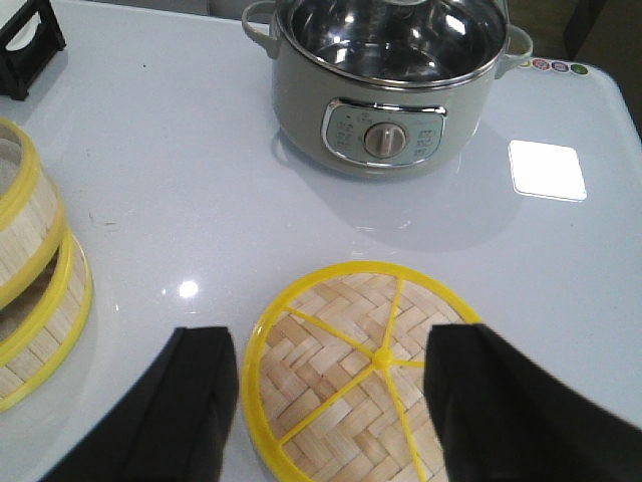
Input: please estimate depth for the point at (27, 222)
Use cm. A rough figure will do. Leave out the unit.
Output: 34
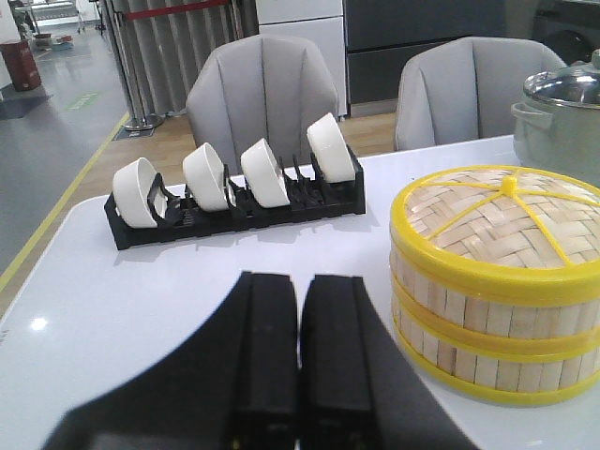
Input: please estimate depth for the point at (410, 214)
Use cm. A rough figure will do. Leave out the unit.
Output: 47
